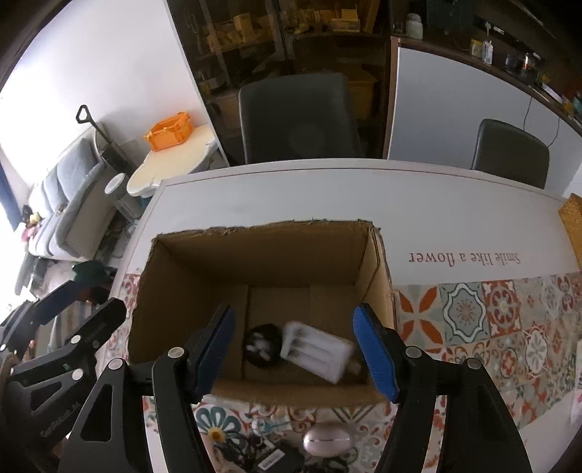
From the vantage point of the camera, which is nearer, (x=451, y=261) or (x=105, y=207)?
(x=451, y=261)

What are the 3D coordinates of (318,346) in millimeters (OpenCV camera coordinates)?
(27, 110, 239)

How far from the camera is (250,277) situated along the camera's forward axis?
30.0 cm

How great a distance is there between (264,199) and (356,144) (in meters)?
0.470

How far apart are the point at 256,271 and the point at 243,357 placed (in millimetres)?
122

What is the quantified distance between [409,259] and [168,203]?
53.6 centimetres

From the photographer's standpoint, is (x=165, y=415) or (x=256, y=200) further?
(x=256, y=200)

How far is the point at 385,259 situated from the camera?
17.1cm

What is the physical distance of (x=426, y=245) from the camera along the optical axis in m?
0.331

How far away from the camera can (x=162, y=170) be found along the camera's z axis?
3.399 feet

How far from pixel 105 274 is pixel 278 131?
0.687 meters

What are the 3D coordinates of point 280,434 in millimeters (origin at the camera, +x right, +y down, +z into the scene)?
(-18, 243, 222)

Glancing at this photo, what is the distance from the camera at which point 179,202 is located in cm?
47.8

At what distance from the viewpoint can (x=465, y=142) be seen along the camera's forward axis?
0.700 metres

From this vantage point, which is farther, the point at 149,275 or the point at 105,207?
the point at 105,207

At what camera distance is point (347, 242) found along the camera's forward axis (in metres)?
0.213

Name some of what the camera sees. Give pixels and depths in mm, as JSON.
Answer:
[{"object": "white moulded case", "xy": [315, 349], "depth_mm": 238}, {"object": "open cardboard box", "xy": [189, 298], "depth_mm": 273}]

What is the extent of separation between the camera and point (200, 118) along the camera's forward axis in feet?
3.950
